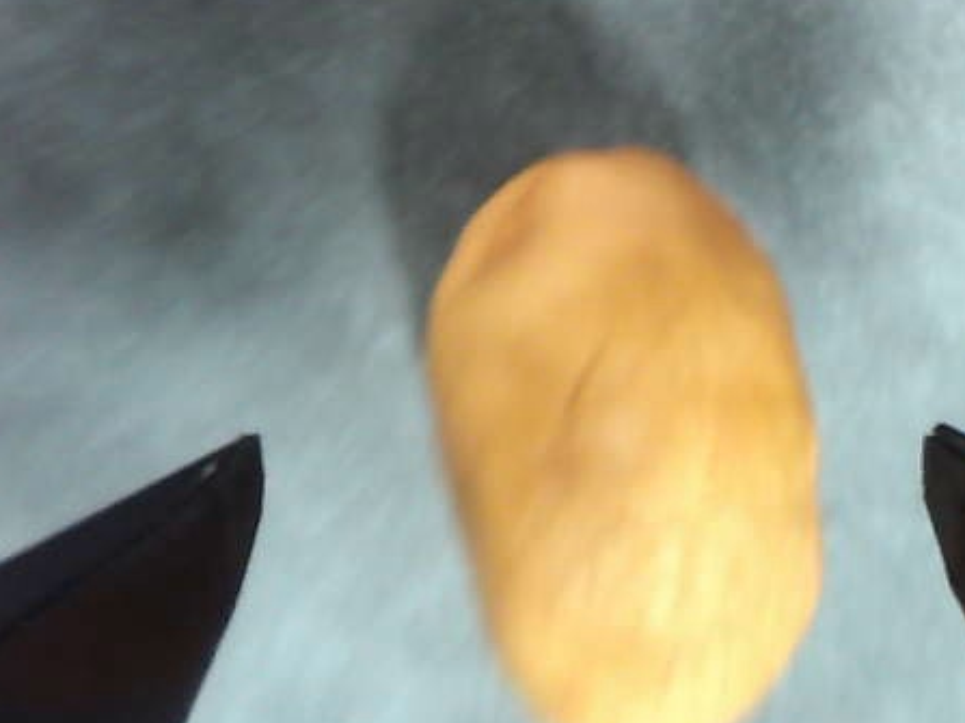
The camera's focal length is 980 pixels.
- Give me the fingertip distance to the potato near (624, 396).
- about 0.5 in
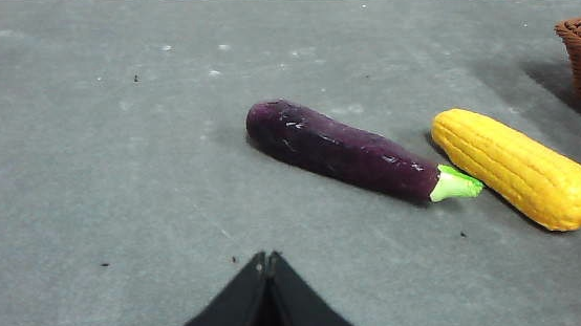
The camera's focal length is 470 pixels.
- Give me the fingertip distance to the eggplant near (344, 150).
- about 8.1 in
